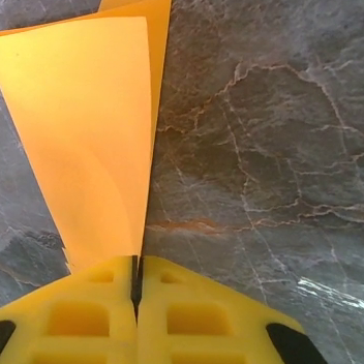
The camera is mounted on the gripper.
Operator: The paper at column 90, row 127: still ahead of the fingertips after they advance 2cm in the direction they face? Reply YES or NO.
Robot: YES
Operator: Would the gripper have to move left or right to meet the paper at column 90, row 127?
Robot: left
